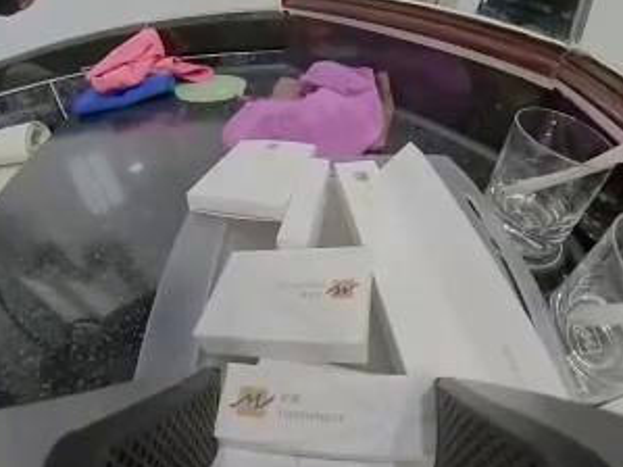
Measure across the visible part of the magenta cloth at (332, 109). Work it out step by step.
Actual size ≈ 14.0 cm
Edge pixels: (254, 101), (382, 115)
Apparent size = √((382 − 254)² + (115 − 101)²) = 129 px
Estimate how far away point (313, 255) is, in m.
0.14
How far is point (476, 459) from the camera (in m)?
0.06
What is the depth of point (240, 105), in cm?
40.0
